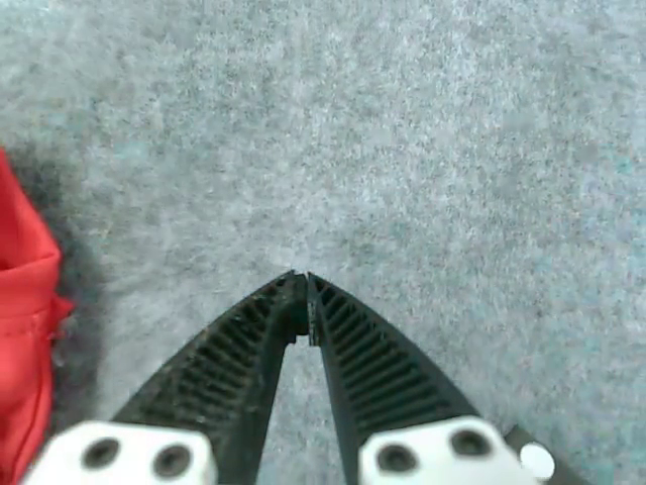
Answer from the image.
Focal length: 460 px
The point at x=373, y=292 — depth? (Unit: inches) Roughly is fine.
Roughly 6 in from the viewpoint.
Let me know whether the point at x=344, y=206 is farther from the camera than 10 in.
No
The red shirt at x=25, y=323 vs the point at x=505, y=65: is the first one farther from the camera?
No
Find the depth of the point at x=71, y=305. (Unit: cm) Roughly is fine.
About 15 cm.
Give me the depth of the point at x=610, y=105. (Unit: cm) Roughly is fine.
The camera is 19 cm from the point at x=610, y=105.
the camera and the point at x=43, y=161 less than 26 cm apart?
Yes
